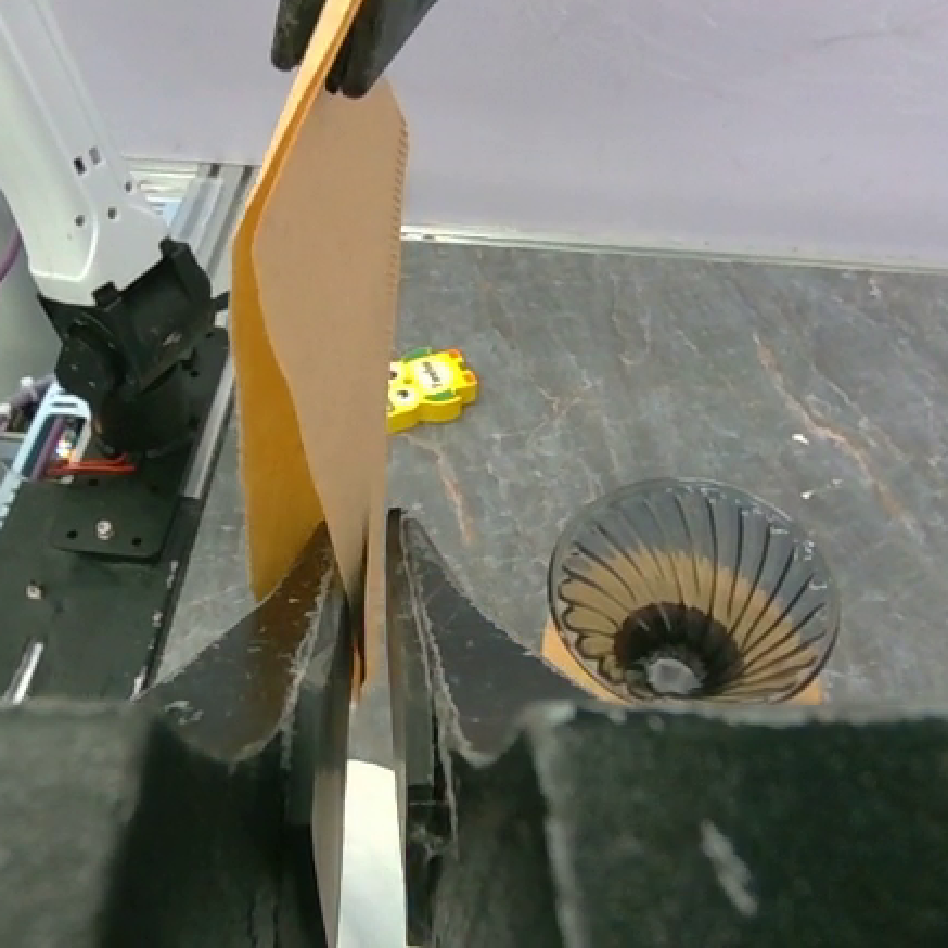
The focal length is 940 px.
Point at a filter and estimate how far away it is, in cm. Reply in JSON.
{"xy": [693, 606], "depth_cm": 42.0}
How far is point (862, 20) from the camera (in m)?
0.669
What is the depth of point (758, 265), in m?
0.736
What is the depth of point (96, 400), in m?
0.539
